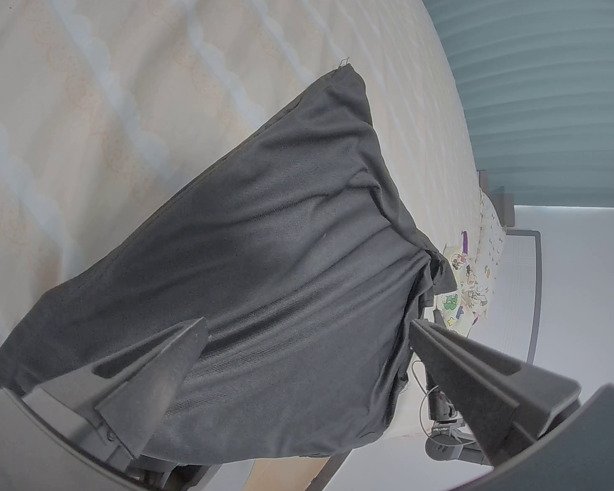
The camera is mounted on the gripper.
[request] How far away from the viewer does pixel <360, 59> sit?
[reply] About 221mm from the camera.
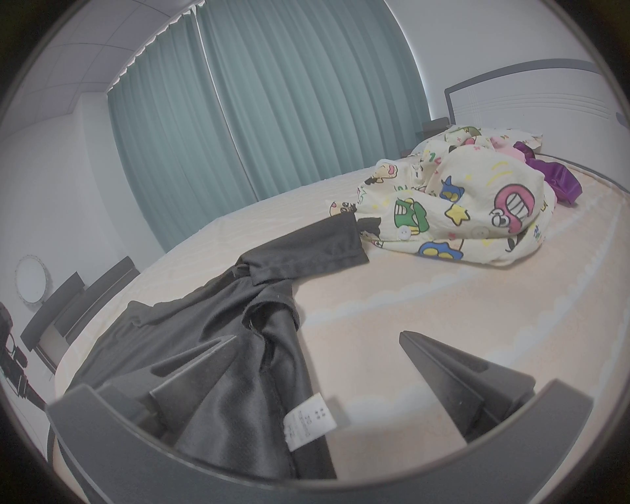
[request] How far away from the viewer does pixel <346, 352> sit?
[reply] About 104mm from the camera.
